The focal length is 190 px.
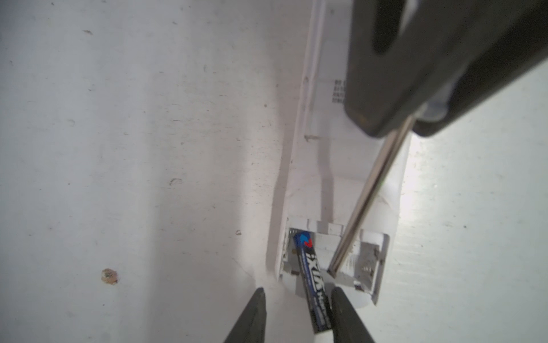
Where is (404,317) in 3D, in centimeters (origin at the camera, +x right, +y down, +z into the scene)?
(6.9, 7.6, 11.8)

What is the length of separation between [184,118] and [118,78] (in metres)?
0.054

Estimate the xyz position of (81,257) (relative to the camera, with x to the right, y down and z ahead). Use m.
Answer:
(-0.153, 0.049, 0.139)

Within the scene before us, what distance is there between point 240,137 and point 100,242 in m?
0.125

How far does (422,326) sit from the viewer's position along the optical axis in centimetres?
11.7

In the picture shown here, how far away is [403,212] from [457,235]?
33 millimetres

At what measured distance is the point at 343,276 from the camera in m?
0.098

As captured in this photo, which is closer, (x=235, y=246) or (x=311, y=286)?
(x=311, y=286)

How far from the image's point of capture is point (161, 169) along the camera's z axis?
130mm

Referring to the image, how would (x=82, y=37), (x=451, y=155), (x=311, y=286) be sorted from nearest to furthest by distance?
(x=311, y=286), (x=451, y=155), (x=82, y=37)

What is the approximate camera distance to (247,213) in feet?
0.411

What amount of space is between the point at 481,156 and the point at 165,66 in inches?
7.91

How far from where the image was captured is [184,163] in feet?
0.420

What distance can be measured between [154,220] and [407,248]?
0.166 m

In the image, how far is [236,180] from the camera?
12.5 cm

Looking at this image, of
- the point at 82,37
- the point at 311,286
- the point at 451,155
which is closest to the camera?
the point at 311,286

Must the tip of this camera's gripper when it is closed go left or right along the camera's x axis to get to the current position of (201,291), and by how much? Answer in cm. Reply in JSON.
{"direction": "left", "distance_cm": 6.2}

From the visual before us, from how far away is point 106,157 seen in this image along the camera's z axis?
13.4cm

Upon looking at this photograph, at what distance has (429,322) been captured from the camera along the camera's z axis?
11.6 cm

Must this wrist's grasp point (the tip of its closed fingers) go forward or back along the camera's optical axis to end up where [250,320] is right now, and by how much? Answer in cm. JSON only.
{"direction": "back", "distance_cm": 2.6}

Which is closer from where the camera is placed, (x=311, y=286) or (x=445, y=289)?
(x=311, y=286)

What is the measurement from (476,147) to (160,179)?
0.197m

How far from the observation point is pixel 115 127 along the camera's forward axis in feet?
0.434

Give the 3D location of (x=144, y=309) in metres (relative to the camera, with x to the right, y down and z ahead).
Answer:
(-0.105, 0.082, 0.136)

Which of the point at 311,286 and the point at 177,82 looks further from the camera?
the point at 177,82

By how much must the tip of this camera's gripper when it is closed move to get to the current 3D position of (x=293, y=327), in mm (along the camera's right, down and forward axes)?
(1, 37, 34)

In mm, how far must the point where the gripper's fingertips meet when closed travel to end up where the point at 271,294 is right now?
40
